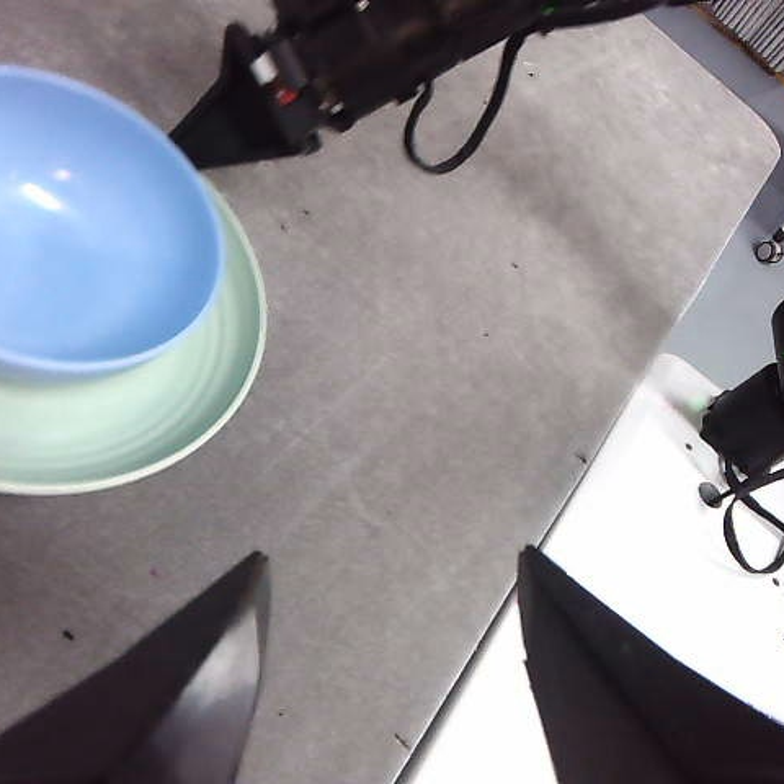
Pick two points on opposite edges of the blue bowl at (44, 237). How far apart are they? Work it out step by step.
Physical span: about 13.8 cm
Edges: (42, 72), (42, 376)
Apparent span = 376 - 72 = 304 px
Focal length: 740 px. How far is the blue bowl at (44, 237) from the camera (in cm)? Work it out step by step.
Depth = focal length * physical span / apparent span = 740 * 13.8 / 304 = 33.6 cm
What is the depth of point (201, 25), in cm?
55.3
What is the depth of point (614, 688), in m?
0.080
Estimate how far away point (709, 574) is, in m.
0.477
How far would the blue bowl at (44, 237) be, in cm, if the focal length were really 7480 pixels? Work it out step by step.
Depth = focal length * physical span / apparent span = 7480 * 13.8 / 304 = 339.6 cm
